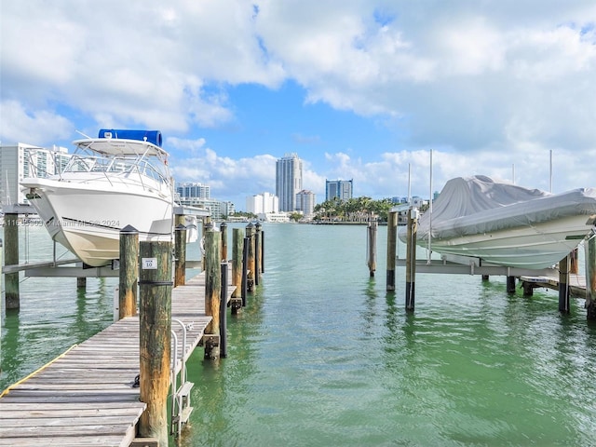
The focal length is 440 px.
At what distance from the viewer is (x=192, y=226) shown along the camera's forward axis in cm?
1808

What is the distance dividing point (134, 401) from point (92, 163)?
10.5 meters

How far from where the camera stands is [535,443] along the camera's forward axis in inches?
222

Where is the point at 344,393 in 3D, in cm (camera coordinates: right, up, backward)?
(75, -278, -714)

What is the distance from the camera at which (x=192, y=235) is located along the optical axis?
20219mm

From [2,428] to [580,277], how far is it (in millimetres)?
15620

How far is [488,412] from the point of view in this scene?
257 inches

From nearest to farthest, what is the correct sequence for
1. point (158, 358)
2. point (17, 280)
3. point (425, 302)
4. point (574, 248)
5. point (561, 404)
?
1. point (158, 358)
2. point (561, 404)
3. point (574, 248)
4. point (17, 280)
5. point (425, 302)

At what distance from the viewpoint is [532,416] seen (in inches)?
251

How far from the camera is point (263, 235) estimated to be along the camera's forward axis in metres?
21.0

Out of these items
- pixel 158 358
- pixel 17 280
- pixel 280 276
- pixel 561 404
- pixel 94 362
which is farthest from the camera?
pixel 280 276

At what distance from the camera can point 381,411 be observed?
657 cm

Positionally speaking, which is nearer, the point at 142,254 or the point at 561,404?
the point at 142,254

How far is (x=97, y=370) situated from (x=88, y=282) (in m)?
14.8

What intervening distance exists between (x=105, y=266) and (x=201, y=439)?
851 centimetres

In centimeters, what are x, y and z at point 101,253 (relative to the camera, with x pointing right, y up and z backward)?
(-548, -84, -1216)

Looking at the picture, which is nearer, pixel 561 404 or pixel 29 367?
pixel 561 404

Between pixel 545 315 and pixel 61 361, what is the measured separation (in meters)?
12.5

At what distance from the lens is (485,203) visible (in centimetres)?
1235

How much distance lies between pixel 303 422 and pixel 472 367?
409cm

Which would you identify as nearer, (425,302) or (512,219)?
(512,219)

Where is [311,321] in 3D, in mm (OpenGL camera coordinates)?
(375, -2727, -12141)

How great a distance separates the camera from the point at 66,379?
16.2 feet
